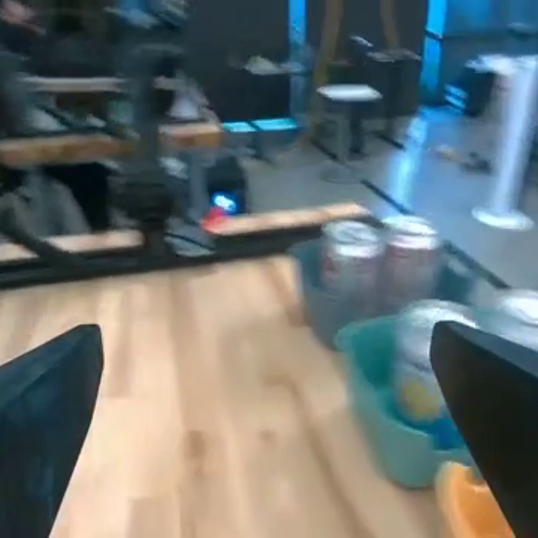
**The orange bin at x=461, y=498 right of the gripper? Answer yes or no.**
Yes.

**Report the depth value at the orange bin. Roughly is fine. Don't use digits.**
Thirty-two centimetres.

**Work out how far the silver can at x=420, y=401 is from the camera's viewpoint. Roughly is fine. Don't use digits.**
Thirty-nine centimetres.

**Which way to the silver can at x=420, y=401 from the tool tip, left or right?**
Right.

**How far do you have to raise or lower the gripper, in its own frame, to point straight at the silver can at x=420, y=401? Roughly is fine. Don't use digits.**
Down eighteen centimetres.

